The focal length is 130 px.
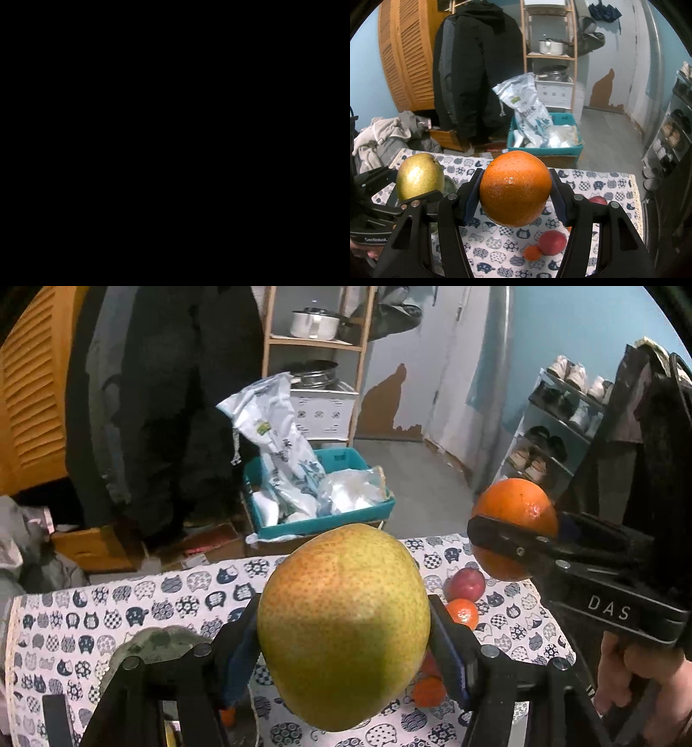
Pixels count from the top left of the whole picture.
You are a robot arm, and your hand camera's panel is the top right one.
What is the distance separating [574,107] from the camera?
1.066 meters

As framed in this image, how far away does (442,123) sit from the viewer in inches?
28.98

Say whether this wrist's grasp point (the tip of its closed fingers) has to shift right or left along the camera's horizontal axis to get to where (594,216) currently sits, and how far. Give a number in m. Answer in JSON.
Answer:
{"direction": "right", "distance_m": 0.046}

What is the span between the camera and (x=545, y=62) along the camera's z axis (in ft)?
2.797

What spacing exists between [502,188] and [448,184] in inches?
16.65

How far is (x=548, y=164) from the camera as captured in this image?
0.607 meters

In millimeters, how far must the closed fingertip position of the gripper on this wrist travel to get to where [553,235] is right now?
239

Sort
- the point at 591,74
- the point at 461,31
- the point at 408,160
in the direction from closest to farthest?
the point at 408,160 < the point at 461,31 < the point at 591,74

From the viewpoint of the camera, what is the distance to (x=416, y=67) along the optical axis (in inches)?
23.37

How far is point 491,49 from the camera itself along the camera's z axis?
1.685ft

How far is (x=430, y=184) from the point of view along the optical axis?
11.1 centimetres

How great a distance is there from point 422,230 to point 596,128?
1.437 metres

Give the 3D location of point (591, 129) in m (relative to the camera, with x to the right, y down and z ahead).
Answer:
(0.773, -0.095, 1.174)

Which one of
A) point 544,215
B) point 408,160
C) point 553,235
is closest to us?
point 408,160

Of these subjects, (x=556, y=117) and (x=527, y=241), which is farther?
(x=556, y=117)

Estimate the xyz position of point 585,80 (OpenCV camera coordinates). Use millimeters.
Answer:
(571, -476, 887)

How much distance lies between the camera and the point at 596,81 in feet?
4.047

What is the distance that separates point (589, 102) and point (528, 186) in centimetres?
171.2

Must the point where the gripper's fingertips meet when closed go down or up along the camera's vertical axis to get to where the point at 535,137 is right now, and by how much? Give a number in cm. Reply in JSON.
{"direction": "up", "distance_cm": 4.2}

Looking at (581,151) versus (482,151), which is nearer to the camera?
(581,151)

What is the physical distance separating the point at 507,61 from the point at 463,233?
727 mm

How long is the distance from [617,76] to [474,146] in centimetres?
174.6

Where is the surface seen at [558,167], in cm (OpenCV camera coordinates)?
(21.5, 14.1, 61.6)

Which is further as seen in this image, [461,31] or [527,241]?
[461,31]

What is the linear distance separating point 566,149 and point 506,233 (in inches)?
16.21

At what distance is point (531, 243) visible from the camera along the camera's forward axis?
0.275 meters

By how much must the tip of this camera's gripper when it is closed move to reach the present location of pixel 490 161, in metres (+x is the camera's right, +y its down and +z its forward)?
(-0.094, 0.048, 0.349)
